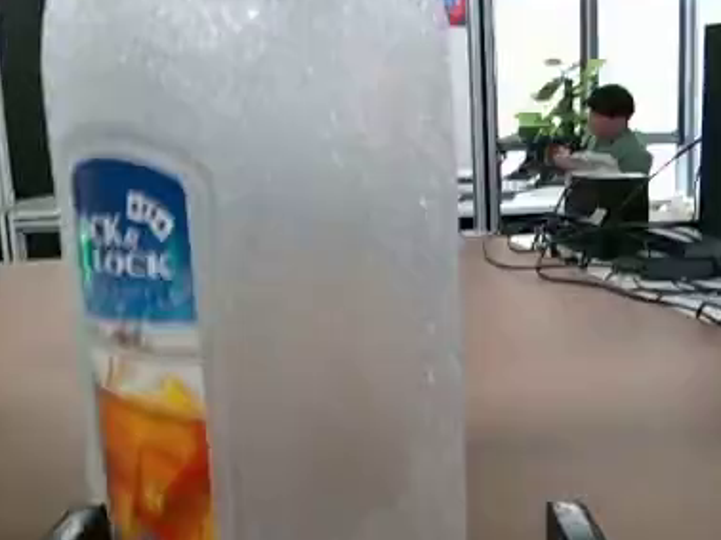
How far away is the bottle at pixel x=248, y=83 from the hand's fingertips?
Answer: Roughly 92mm.
